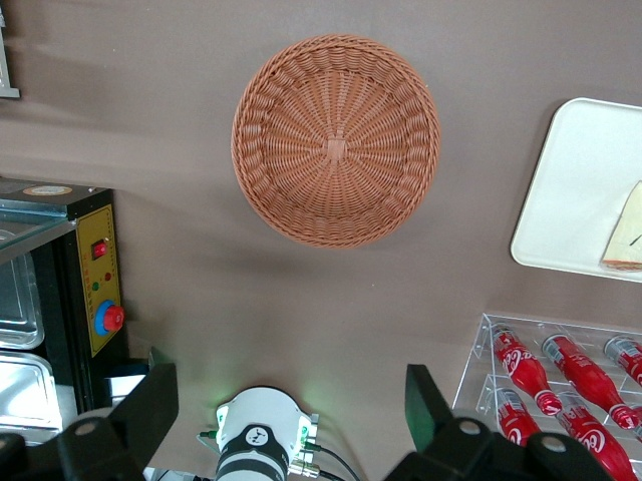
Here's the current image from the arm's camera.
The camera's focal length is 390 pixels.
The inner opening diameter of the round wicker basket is 274 millimetres.
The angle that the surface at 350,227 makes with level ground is 55°.
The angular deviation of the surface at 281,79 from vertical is 38°.
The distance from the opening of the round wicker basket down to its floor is 45 millimetres.
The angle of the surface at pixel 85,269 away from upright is 2°.
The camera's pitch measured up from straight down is 19°.
